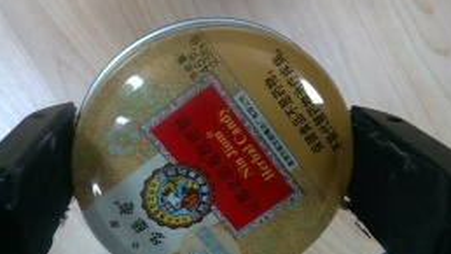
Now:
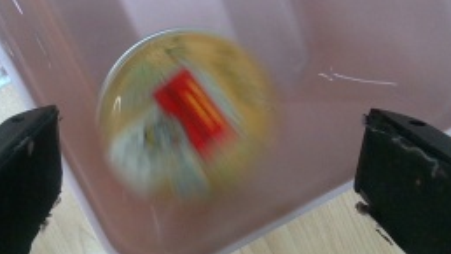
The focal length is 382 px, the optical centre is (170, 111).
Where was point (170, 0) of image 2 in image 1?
out of view
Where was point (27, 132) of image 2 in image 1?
on the gripper
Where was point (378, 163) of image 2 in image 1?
on the gripper
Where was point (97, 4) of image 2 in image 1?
out of view
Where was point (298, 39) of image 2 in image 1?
out of view
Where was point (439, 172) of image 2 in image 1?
on the gripper
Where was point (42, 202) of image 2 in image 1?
on the gripper
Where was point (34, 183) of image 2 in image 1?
on the gripper
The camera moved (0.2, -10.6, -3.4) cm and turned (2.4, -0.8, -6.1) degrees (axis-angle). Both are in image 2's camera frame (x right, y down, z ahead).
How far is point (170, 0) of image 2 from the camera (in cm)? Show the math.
Match in image 1: out of view, so can't triangulate
Depth ~ 24.1 cm
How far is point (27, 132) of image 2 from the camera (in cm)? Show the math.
Match in image 1: it moves with the camera, so can't triangulate
Depth ~ 8.2 cm
